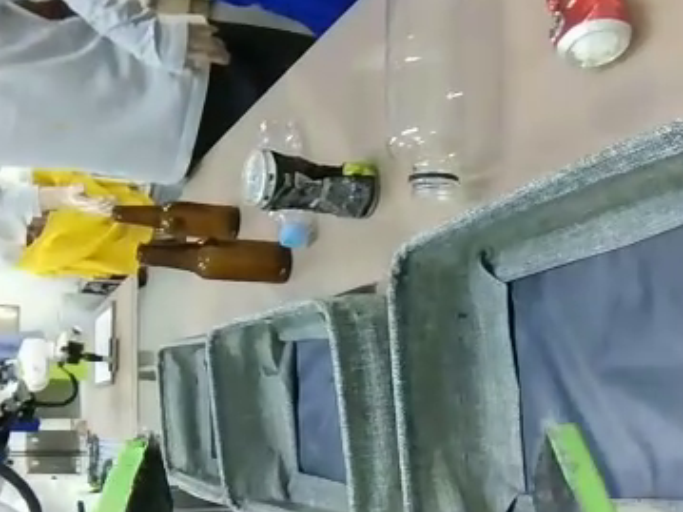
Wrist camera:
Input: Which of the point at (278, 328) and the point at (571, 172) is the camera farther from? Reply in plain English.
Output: The point at (278, 328) is the farther one.
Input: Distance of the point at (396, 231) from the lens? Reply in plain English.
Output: About 25.9 inches.
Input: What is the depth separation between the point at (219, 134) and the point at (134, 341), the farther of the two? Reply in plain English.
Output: 48.1 inches.
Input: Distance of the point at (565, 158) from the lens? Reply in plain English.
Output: 18.4 inches.
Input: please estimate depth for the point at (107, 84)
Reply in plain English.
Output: It's 43.4 inches away.
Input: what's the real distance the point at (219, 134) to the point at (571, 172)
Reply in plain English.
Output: Just about 37.9 inches.
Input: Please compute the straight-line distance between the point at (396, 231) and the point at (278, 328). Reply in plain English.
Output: Looks like 8.2 inches.
